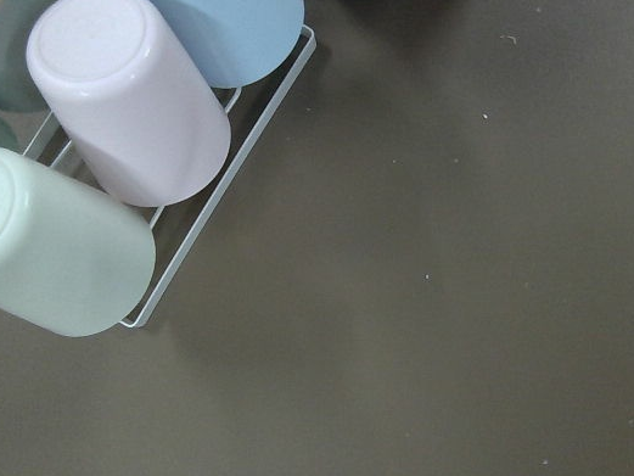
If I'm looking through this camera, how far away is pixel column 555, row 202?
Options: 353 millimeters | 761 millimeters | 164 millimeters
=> 353 millimeters
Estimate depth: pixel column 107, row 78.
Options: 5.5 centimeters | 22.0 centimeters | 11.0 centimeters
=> 22.0 centimeters
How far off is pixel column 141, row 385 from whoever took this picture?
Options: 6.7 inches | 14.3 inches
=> 14.3 inches
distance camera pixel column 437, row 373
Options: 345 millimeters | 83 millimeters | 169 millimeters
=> 345 millimeters
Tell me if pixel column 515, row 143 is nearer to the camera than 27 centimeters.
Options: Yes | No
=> No
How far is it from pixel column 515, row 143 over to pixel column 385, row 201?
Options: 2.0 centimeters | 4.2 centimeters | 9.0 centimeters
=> 9.0 centimeters
